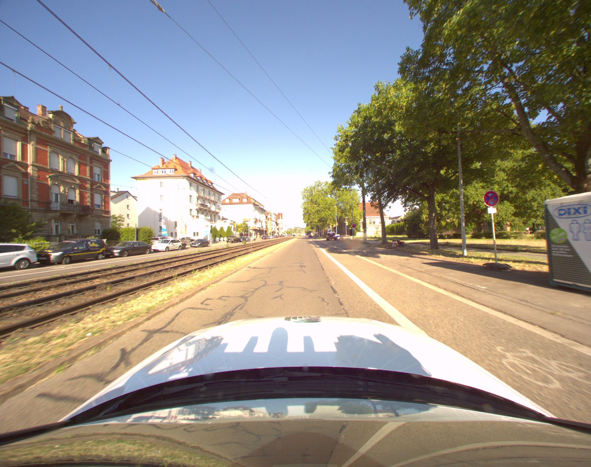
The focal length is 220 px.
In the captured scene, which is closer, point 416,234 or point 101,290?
point 101,290

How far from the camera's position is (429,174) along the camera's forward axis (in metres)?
14.0

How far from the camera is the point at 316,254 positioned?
54.2 feet

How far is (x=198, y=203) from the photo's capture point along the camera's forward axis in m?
57.2

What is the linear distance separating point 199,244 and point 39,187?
60.3ft

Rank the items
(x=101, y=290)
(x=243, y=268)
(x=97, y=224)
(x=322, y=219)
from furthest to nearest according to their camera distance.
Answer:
(x=322, y=219)
(x=97, y=224)
(x=243, y=268)
(x=101, y=290)

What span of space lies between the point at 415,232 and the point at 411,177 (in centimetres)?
3000

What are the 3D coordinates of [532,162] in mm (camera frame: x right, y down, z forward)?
(8166, -2426, 7743)

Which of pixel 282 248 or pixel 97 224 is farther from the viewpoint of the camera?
pixel 97 224

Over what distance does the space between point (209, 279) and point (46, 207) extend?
98.9 feet

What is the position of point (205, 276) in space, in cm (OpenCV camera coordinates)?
(-342, 158, 799)

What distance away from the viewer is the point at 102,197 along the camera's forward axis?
31.0 m

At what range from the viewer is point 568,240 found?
531 centimetres

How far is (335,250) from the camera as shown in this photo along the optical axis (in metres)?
21.0

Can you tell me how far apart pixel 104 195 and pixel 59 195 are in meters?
5.99

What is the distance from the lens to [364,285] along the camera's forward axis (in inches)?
262

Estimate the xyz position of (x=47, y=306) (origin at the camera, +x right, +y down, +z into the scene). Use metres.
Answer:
(-5.92, 1.73, 5.20)

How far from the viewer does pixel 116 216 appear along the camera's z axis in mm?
63411

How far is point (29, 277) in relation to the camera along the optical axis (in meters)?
10.1

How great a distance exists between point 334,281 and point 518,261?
7877mm

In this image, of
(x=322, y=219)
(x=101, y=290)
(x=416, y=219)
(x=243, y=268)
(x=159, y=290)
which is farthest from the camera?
(x=322, y=219)

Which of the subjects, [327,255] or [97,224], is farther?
[97,224]

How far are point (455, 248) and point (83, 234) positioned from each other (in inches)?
1596
